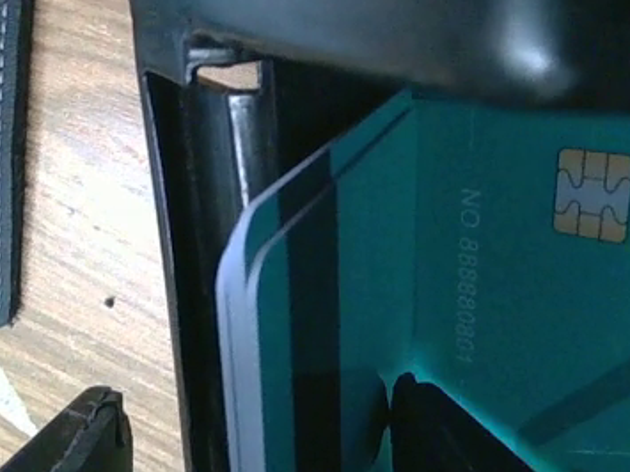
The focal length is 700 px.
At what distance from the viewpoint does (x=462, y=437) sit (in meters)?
0.077

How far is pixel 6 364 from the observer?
0.146 metres

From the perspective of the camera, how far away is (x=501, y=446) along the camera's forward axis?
76mm

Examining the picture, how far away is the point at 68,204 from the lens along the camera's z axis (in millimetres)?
127

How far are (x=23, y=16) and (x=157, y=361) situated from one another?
0.068 m

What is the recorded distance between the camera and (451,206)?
0.329 ft

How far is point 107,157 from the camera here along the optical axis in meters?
0.121

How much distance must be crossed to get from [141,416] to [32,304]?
0.031m

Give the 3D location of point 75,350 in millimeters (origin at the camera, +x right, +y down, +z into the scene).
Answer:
(-49, 23, 139)

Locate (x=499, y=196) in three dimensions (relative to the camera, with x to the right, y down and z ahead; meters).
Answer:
(0.025, -0.006, 0.098)

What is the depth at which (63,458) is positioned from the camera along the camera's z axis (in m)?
0.071

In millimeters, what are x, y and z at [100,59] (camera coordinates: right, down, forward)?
(-37, -30, 114)

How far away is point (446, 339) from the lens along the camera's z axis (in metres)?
0.105

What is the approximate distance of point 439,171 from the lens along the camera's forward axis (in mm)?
99

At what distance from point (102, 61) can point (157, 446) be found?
0.078 meters
